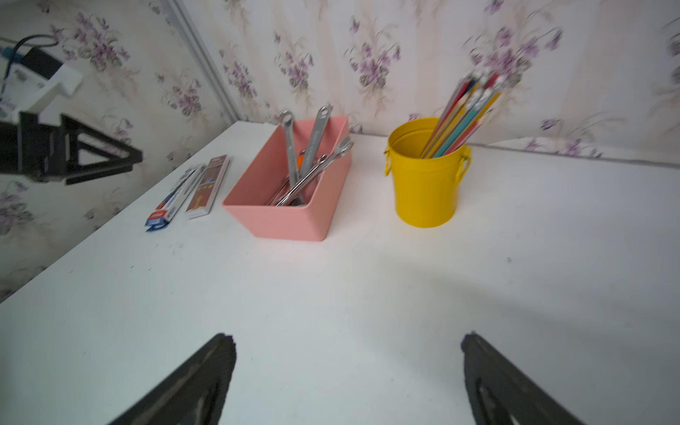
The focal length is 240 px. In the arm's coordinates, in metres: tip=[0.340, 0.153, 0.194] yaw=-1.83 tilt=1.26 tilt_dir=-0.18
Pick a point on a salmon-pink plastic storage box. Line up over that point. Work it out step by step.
Salmon-pink plastic storage box: at (301, 223)
Where the gripper would land: (386, 417)
Gap right in the picture ~ -0.096 m
Gap up in the picture ~ 0.211 m
Picture right, in the arm's axes = (cos(yaw), sin(yaw)) = (cos(-1.83), sin(-1.83)) = (-0.256, -0.967)
Picture up, in the arm's axes = (-sin(yaw), cos(yaw)) = (0.967, -0.256)
Move = gap right * picture right + gap up * picture up = -0.096 * (-0.256, -0.967) + 0.211 * (0.967, -0.256) = (0.229, 0.039) m
Goal = tip + move = (0.340, 0.153) + (0.229, 0.039) = (0.569, 0.192) m
Distance to move = sqrt(0.229**2 + 0.039**2) = 0.232 m
Lined up before the move (within 0.02 m)? 0.232 >= 0.02, so no
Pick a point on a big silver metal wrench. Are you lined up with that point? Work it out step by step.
Big silver metal wrench: at (312, 148)
Where the gripper would land: (386, 417)
Gap right in the picture ~ -0.088 m
Gap up in the picture ~ 0.378 m
Picture right, in the arm's axes = (cos(yaw), sin(yaw)) = (cos(-1.83), sin(-1.83)) = (-0.256, -0.967)
Picture up, in the arm's axes = (-sin(yaw), cos(yaw)) = (0.967, -0.256)
Move = gap right * picture right + gap up * picture up = -0.088 * (-0.256, -0.967) + 0.378 * (0.967, -0.256) = (0.388, -0.012) m
Goal = tip + move = (0.340, 0.153) + (0.388, -0.012) = (0.728, 0.141) m
Distance to move = sqrt(0.388**2 + (-0.012)**2) = 0.388 m
Lined up (within 0.02 m)? 0.388 >= 0.02, so no
